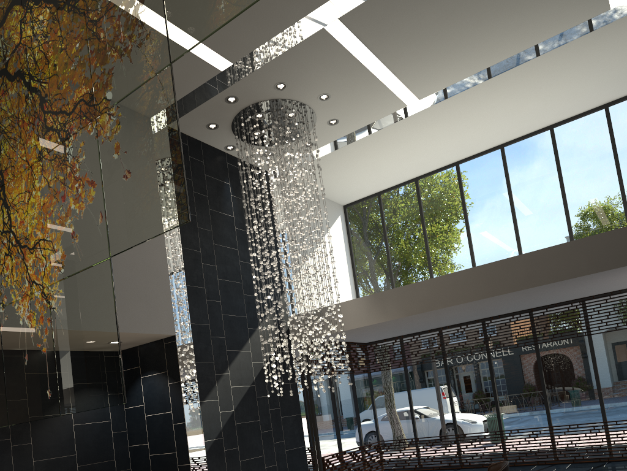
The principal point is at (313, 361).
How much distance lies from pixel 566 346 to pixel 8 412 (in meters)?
8.98

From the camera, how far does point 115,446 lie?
768cm

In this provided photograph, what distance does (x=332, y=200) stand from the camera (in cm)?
1145

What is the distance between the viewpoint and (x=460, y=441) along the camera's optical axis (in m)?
10.3

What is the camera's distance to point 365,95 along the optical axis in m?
7.70

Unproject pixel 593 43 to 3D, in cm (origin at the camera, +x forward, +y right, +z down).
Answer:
(719, 381, -434)

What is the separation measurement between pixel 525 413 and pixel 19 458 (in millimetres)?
8144

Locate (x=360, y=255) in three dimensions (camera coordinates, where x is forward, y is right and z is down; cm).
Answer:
(1159, 104, -235)

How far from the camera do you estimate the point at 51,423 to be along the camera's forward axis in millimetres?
6956

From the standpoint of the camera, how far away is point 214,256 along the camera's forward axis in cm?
814

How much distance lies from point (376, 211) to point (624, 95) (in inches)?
187

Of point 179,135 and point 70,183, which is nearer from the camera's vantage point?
point 179,135

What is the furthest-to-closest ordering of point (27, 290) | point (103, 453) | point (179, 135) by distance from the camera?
point (103, 453)
point (27, 290)
point (179, 135)

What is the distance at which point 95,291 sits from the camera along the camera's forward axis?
2.09 metres

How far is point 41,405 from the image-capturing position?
7.62 ft

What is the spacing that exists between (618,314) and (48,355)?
9.05 metres

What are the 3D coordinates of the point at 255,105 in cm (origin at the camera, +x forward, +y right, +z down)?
(754, -83, -367)

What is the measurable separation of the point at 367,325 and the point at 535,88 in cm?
443

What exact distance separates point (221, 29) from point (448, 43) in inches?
114

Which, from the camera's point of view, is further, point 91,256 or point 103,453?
point 103,453

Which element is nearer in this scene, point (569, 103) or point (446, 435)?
point (569, 103)

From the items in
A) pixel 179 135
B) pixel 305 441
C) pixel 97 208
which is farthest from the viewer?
pixel 305 441

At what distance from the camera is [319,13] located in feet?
19.6
